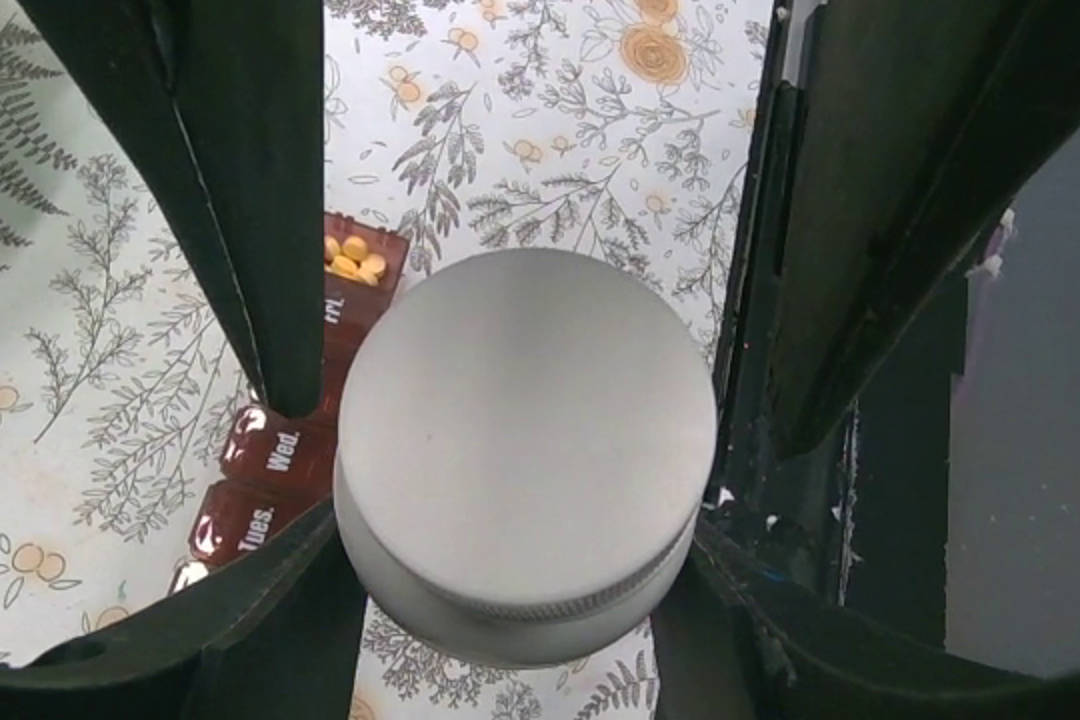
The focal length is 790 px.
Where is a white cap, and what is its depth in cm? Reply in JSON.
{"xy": [525, 437], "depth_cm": 8.0}
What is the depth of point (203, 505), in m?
0.261
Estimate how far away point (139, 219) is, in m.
0.309
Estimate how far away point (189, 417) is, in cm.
28.9
